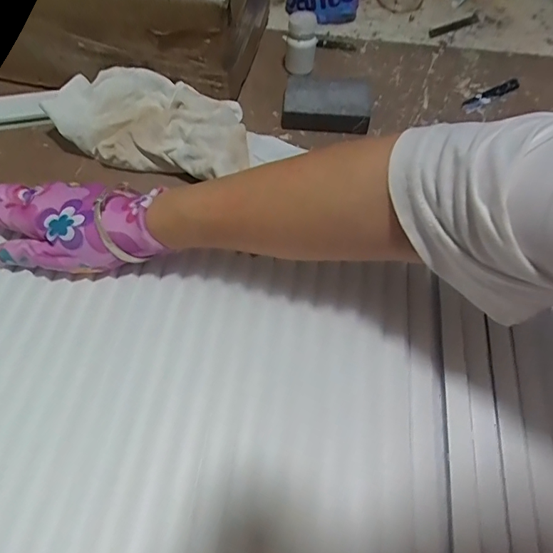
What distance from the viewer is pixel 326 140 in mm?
524

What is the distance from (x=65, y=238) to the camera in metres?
0.34

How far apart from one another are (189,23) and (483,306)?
1.314 ft

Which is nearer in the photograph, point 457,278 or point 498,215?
point 498,215

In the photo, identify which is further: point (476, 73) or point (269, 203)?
point (476, 73)

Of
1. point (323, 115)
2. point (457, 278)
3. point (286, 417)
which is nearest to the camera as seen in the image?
point (457, 278)

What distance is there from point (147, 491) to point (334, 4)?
27.22 inches

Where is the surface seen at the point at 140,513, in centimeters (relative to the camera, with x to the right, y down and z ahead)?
(-8.4, 14.7, 27.6)

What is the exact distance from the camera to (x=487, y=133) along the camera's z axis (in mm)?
232

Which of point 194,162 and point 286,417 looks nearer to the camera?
point 286,417

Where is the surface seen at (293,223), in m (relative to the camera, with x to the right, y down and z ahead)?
(0.011, -0.035, 0.289)

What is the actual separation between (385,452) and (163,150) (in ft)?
1.17

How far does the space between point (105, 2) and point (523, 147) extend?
0.45 m

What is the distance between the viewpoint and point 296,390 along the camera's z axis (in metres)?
0.32

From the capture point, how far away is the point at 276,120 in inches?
21.05

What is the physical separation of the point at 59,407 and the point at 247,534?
152mm

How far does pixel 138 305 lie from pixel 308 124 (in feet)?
0.98

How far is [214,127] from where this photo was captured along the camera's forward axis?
0.45 m

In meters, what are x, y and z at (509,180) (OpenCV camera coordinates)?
(0.112, -0.046, 0.213)

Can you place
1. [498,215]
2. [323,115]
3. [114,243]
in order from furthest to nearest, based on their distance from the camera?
[323,115] → [114,243] → [498,215]

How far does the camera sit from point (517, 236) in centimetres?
21.7

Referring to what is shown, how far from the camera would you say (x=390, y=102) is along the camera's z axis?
23.70 inches

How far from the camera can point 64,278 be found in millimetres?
364
